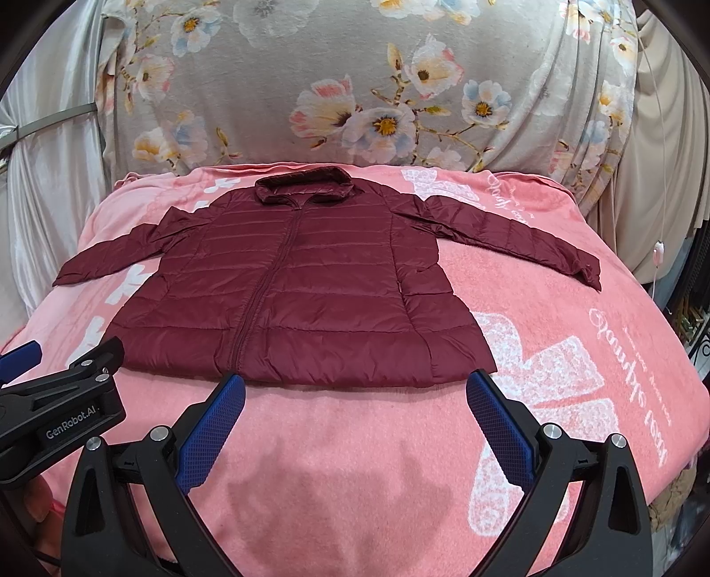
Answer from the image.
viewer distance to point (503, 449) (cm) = 7.2
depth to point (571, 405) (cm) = 22.0
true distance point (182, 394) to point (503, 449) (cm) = 29.9
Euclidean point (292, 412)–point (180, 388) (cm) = 13.4
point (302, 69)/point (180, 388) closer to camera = point (180, 388)
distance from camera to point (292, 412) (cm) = 24.3
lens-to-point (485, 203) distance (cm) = 63.6
